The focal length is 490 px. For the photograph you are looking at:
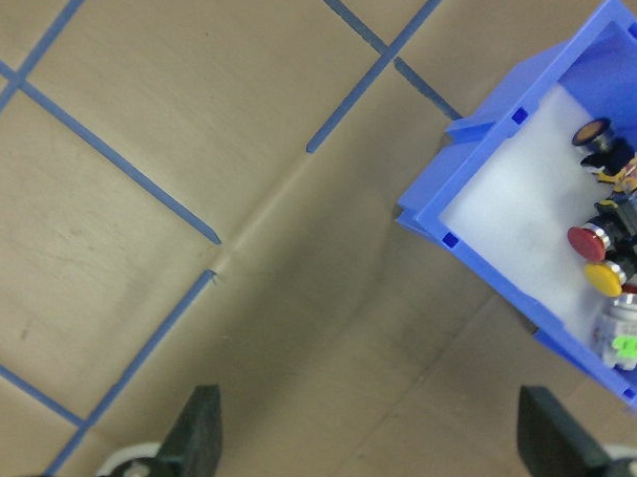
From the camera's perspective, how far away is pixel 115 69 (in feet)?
1.454

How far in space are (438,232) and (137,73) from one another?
30.8cm

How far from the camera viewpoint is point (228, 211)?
0.467 meters

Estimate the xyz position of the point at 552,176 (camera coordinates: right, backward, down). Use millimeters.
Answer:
(228, -472, -60)

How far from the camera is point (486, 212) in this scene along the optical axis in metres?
0.474

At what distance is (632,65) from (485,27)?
0.137 metres

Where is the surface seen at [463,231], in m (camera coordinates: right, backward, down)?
(0.142, -0.476, -0.007)

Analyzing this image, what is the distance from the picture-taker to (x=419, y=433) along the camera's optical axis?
510mm

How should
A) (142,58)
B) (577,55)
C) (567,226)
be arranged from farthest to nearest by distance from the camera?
(567,226) → (142,58) → (577,55)

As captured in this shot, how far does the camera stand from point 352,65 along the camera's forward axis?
0.453 metres

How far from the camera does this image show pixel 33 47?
0.437 m

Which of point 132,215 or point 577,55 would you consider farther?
point 132,215

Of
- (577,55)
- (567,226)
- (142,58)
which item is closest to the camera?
(577,55)

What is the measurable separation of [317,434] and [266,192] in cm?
25.7

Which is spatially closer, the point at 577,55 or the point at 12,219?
the point at 577,55

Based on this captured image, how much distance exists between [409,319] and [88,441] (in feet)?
1.151

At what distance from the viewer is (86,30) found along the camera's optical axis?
1.433 feet

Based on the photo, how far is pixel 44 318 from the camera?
18.67 inches

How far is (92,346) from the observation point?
1.577 feet

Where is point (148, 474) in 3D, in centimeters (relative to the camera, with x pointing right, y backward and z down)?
(-3.6, -10.2, 5.0)

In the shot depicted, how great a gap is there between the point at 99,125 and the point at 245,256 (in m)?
0.181

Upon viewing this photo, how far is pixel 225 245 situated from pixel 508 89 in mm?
297
